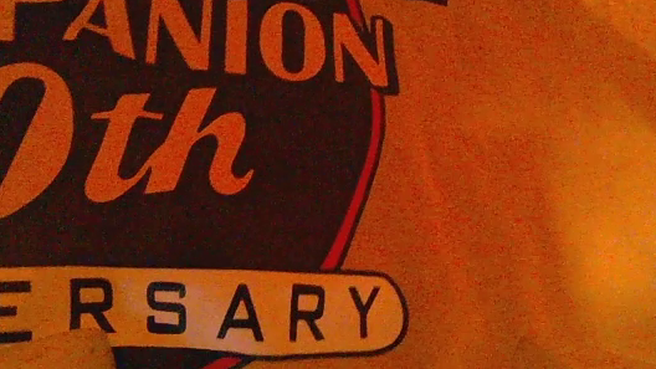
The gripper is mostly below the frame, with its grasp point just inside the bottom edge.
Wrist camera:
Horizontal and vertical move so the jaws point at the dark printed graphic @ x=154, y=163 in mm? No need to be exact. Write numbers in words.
thirty-five millimetres left, twenty-seven millimetres up
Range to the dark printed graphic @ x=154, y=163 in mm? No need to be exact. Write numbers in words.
one hundred nine millimetres
